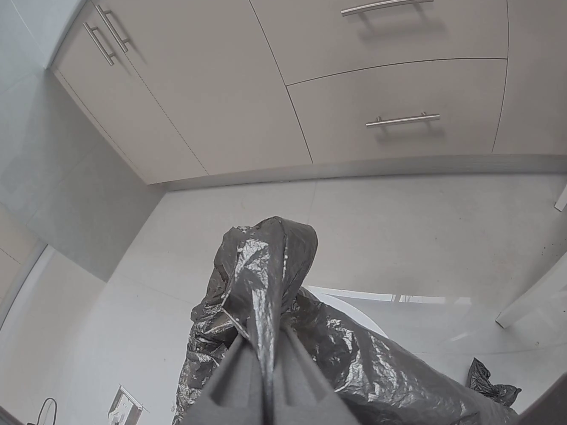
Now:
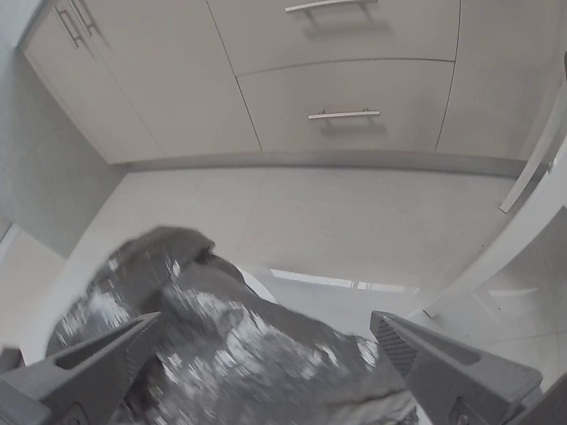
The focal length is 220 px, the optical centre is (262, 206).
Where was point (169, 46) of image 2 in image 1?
[212, 59]
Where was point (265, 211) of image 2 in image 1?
[319, 226]
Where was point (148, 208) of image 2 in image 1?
[190, 228]
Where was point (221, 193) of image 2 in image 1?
[269, 209]
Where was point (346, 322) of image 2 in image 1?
[417, 341]
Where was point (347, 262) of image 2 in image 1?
[414, 276]
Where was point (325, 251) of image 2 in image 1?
[390, 266]
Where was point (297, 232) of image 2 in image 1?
[358, 248]
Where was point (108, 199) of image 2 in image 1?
[147, 220]
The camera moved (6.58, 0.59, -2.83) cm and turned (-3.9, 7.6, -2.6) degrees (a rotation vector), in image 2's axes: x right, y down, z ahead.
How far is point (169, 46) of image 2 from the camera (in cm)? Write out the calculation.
Match in image 1: (212, 59)
Lens distortion: too large to triangulate
Depth by eye: about 41.5 cm
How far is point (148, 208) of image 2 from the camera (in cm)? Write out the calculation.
Match in image 1: (190, 228)
Lens distortion: too large to triangulate
Depth by eye: about 78.7 cm
